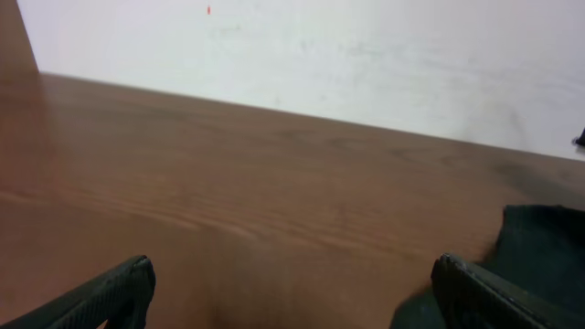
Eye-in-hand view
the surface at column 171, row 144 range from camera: 0.448 m
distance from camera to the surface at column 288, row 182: 0.412 m
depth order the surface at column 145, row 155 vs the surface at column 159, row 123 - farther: the surface at column 159, row 123
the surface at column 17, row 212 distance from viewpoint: 0.299 m
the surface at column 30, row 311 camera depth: 0.224 m
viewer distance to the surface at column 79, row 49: 0.571 m
